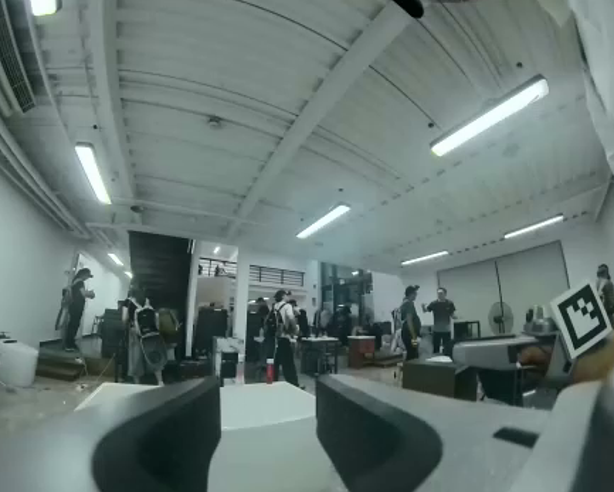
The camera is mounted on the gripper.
### Depth of the point at (366, 237) from the viewer?
about 4.58 metres

### camera to the point at (424, 128) distance pls
about 1.99 metres

### Estimate depth: the point at (358, 342).
about 4.71 metres

### Compute the norm of the vector from the point at (358, 342) to the point at (138, 237).
about 5.36 metres

### Check which of the point at (207, 165) and the point at (407, 228) is farther from the camera.
the point at (407, 228)

### Tell me if the point at (138, 237) is nearer to the camera than 5 metres. Return a boolean.
true

### Length of the straight line joining the point at (366, 237) and the point at (207, 165)?
about 3.39 metres

### please estimate depth for the point at (377, 175)
about 2.72 metres

